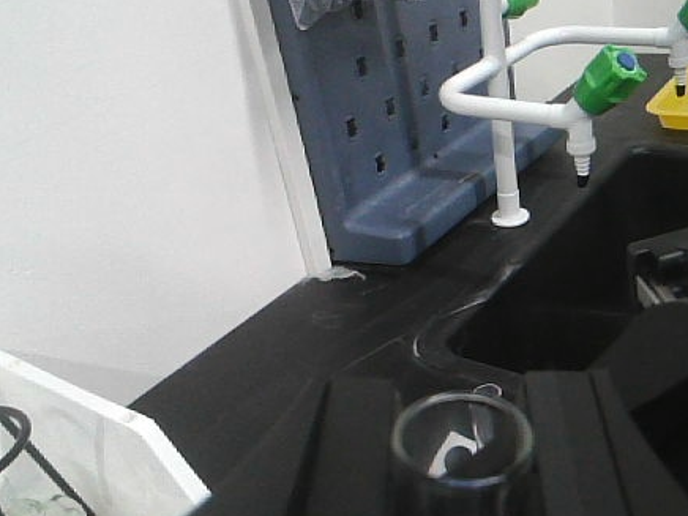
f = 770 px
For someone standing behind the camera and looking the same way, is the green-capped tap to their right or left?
right
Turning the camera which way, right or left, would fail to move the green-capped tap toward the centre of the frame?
left
